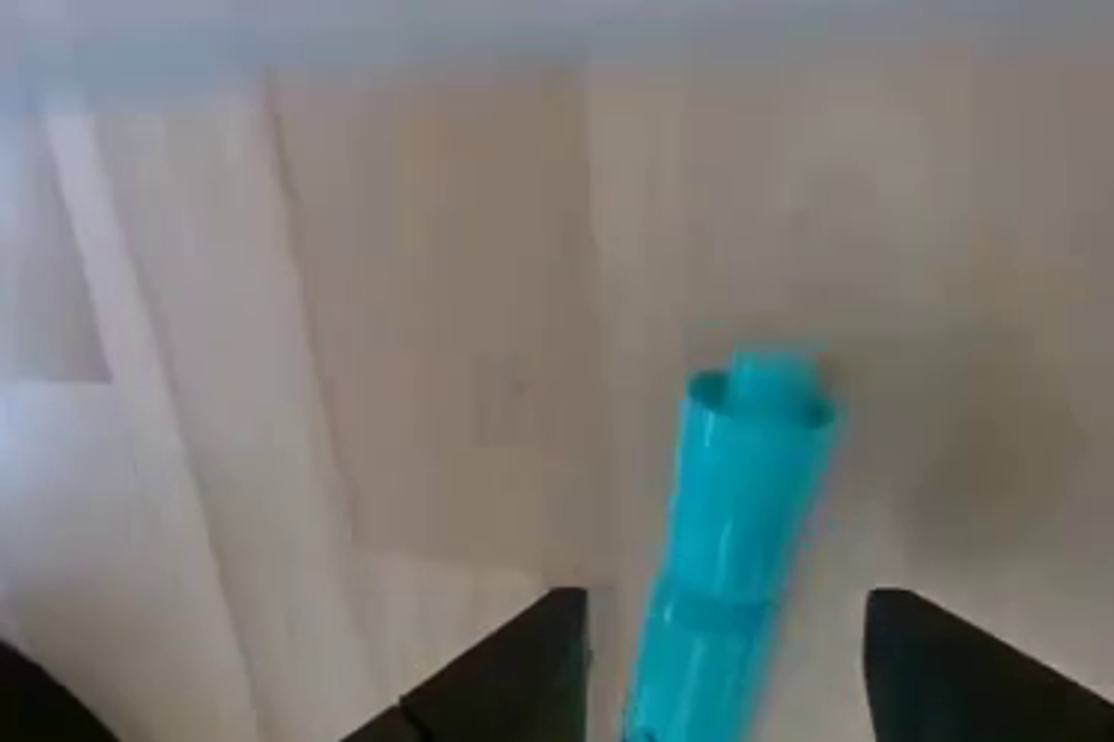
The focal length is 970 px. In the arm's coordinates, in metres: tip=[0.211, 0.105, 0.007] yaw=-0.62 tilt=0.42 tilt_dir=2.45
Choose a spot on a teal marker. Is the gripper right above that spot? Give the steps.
Teal marker: at (710, 654)
Where the gripper would land: (756, 608)
Gap right in the image ≈ -0.005 m
Gap up in the image ≈ -0.007 m
Image right, in the arm's axes = (cos(yaw), sin(yaw)) = (cos(-0.62), sin(-0.62)) = (0.814, -0.581)
Image up, in the arm's axes = (-sin(yaw), cos(yaw)) = (0.581, 0.814)
Move = gap right × image right + gap up × image up = -0.005 × (0.814, -0.581) + (-0.007) × (0.581, 0.814) = (-0.008, -0.003) m
Goal = tip + move = (0.211, 0.105) + (-0.008, -0.003) = (0.203, 0.102) m
Distance to move = √((-0.008)² + (-0.003)²) = 0.009 m
Lined up (within 0.02 m)? 0.009 < 0.02, so yes
